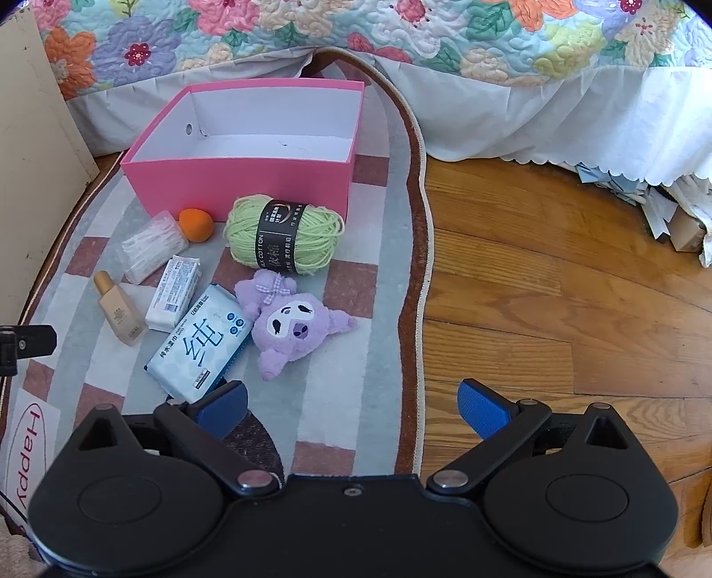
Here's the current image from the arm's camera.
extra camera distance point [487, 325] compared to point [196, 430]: 288 millimeters
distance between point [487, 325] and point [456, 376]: 75 millimeters
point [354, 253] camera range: 387 millimeters
